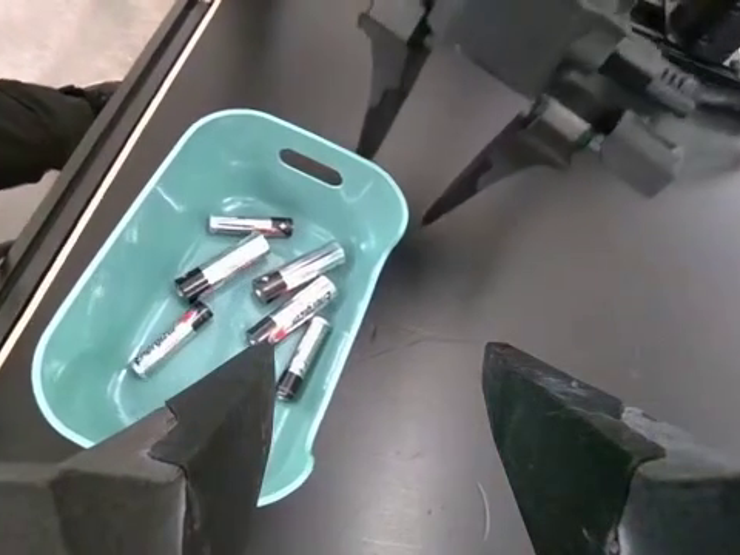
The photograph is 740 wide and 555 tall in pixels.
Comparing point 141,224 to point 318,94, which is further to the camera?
point 318,94

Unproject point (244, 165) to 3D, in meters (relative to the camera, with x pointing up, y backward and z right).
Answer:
(0.057, -0.252, -0.064)

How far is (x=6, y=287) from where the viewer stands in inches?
8.68

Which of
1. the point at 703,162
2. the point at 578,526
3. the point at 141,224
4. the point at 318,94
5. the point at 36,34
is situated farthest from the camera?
the point at 36,34

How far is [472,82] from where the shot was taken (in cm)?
35.7

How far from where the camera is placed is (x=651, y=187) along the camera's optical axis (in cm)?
21.2

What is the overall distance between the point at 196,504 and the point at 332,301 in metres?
0.19

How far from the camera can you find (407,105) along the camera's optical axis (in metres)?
0.33

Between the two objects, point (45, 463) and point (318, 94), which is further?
point (318, 94)

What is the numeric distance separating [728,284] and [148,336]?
0.35 m

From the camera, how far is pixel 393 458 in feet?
0.77

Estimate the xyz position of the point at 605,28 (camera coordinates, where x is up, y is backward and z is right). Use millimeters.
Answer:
(81, -169, 76)

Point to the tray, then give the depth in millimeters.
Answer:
(110,387), 200 millimeters

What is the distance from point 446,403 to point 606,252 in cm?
15.3

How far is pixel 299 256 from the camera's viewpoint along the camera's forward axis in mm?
261

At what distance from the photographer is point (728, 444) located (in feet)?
0.95

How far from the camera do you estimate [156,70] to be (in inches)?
11.60

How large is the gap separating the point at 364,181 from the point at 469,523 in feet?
0.54
